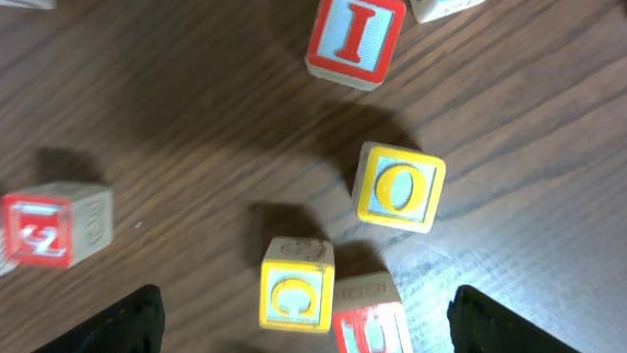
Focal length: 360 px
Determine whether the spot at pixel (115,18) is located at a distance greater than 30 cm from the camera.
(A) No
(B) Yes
A
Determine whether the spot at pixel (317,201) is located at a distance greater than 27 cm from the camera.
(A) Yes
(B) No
B
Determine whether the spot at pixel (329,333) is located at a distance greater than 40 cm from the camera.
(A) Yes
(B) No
B
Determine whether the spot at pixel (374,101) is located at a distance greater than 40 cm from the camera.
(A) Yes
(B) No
B
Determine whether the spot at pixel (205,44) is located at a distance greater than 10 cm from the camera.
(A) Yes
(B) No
A
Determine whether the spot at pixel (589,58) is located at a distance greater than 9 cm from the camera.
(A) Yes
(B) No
A
